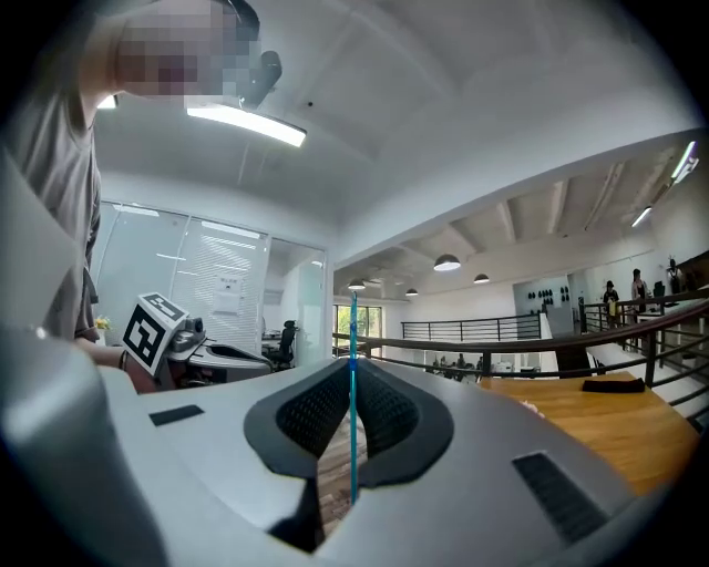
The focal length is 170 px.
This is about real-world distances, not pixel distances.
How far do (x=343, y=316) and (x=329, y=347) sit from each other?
174.75 inches

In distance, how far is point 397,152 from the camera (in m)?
2.00

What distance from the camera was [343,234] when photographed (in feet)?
9.13

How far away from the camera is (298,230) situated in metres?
2.53

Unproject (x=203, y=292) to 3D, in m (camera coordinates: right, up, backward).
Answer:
(-1.834, -0.152, -1.608)

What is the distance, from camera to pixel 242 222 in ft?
6.63

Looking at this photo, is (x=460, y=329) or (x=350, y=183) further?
(x=460, y=329)

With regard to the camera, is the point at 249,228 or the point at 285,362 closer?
the point at 249,228

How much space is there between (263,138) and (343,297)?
17.621 feet

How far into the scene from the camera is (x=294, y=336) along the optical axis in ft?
10.62

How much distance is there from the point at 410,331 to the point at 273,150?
792.4 cm

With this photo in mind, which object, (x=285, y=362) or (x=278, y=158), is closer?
(x=278, y=158)

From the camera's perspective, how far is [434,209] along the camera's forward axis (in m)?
1.49

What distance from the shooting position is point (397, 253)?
5.66 metres

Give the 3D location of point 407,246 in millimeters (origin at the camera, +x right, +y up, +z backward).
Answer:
(1655, 1093, -5198)

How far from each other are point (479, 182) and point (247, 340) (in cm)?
299.8

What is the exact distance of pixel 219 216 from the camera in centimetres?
184.2

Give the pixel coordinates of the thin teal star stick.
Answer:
(352,411)
